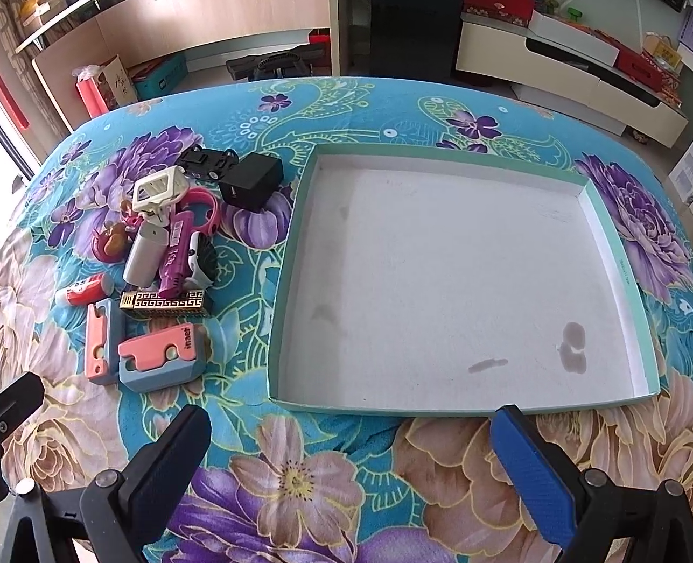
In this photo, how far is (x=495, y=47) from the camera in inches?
37.49

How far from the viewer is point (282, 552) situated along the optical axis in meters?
0.152

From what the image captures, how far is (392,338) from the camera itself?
0.223m

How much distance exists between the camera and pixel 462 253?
0.257 meters

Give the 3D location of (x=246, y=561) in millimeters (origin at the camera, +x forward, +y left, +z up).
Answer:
(147, 66, -177)

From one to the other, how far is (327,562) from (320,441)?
82 millimetres

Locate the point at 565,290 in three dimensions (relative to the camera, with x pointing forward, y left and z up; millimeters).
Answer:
(236, -185, -3)

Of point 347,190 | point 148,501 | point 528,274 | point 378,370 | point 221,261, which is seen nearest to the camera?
point 148,501

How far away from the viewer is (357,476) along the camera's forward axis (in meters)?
0.178

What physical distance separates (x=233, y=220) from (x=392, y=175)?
0.509 feet

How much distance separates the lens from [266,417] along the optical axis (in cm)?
19.8

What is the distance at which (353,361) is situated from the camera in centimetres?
21.6

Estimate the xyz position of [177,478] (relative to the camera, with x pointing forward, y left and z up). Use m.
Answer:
(0.074, 0.050, -0.056)

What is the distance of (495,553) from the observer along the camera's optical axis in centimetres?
14.3

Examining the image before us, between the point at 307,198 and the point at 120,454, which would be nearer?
the point at 120,454

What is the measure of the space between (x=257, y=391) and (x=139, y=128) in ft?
1.453

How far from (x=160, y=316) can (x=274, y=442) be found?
137 mm

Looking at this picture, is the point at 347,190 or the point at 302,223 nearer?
the point at 302,223

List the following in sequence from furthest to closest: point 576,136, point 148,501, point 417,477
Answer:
point 576,136 → point 417,477 → point 148,501

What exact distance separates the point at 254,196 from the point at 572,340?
0.292 m

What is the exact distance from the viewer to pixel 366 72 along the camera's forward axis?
1.240 metres

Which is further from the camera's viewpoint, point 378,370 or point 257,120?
point 257,120

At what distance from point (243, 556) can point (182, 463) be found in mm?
141
